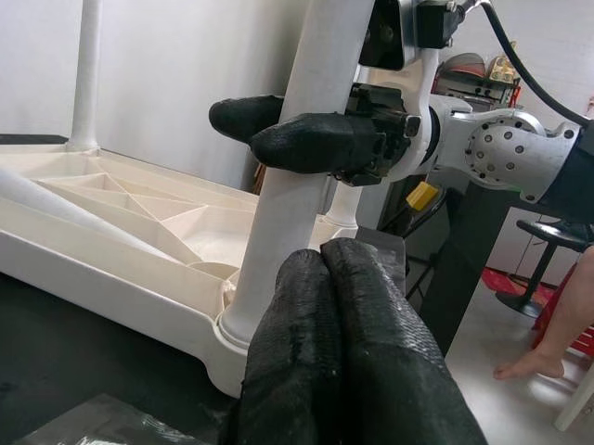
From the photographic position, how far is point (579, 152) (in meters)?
0.26

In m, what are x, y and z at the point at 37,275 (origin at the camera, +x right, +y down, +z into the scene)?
(-0.196, 0.040, 0.278)

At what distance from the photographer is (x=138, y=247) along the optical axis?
0.885 ft

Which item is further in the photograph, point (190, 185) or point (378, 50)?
point (190, 185)

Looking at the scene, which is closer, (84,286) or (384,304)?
(384,304)

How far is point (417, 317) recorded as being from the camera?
66 mm

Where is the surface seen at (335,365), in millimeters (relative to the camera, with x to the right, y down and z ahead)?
(5, 23, 61)

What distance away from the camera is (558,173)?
26.2 cm

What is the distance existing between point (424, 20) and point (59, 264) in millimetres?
285

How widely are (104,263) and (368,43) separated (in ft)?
0.76

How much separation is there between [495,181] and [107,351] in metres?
0.30

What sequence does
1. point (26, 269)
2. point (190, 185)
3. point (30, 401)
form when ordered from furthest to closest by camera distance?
point (190, 185)
point (26, 269)
point (30, 401)

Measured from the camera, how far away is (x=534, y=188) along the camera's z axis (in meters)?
0.27

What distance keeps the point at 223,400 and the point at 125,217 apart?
0.640 feet

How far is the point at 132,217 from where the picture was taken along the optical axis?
0.34 m

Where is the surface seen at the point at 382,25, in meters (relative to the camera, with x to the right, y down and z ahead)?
(0.044, -0.107, 0.205)

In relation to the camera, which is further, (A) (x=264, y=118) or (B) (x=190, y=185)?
(B) (x=190, y=185)

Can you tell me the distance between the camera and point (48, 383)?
21.6cm

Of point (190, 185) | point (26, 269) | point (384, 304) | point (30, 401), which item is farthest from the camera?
point (190, 185)

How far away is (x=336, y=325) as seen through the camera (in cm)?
6.6

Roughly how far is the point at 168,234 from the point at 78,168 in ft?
0.94

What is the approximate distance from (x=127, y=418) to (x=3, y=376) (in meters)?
0.08

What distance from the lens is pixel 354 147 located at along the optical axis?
20.1 centimetres
